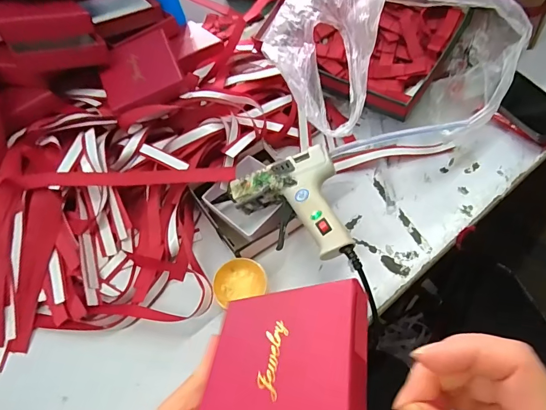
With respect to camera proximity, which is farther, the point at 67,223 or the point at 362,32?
the point at 67,223

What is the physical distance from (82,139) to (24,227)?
0.360 feet

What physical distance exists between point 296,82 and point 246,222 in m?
0.158

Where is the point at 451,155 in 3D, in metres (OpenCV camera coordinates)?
(0.216, -0.059, 0.451)

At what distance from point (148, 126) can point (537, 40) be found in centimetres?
54.1

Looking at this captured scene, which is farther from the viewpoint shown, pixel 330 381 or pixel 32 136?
pixel 32 136

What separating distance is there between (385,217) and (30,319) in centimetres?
38.5

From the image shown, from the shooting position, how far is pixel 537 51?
52.3cm

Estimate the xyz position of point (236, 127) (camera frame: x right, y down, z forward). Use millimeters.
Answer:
(-37, -84, 449)

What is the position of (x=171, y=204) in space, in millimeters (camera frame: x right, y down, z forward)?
(-107, 1, 441)

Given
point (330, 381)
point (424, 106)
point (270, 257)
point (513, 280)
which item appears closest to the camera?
point (330, 381)

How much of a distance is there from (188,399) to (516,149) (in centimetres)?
44.1

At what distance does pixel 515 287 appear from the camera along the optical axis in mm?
644

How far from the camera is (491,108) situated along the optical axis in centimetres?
38.9

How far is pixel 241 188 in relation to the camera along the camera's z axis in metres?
0.410

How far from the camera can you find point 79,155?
1.501 feet

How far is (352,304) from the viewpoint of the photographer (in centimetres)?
20.6

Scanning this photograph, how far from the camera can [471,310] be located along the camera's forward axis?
727mm

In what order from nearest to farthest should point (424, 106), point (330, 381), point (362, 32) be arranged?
point (330, 381), point (362, 32), point (424, 106)

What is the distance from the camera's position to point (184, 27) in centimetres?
57.4

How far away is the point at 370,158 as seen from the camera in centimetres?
45.8

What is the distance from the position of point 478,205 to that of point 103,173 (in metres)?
0.415
